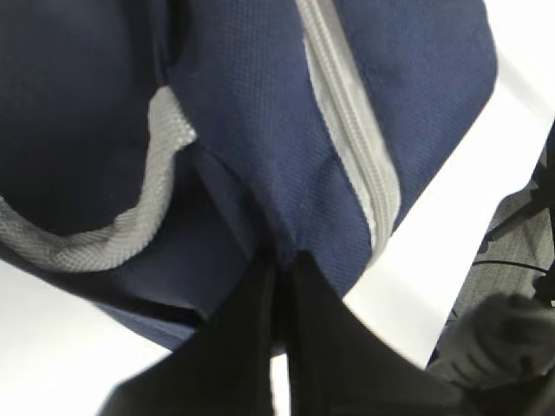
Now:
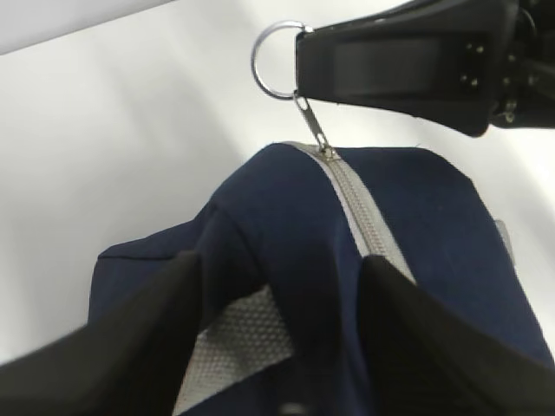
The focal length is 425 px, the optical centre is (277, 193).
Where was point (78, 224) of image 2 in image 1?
out of view
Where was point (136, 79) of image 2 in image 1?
out of view
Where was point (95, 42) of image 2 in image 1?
out of view
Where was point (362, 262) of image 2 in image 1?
on the gripper
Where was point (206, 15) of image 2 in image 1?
out of view
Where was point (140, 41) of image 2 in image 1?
out of view
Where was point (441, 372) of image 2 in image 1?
on the gripper
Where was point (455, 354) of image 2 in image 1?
on the gripper
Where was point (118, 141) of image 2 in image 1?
out of view
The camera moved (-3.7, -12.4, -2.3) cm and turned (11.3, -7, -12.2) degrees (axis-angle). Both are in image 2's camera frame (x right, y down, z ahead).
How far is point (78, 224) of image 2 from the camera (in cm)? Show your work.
In image 1: out of view, so can't triangulate
Depth ≈ 29.5 cm
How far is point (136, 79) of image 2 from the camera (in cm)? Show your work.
In image 1: out of view, so can't triangulate
Depth ≈ 34.2 cm
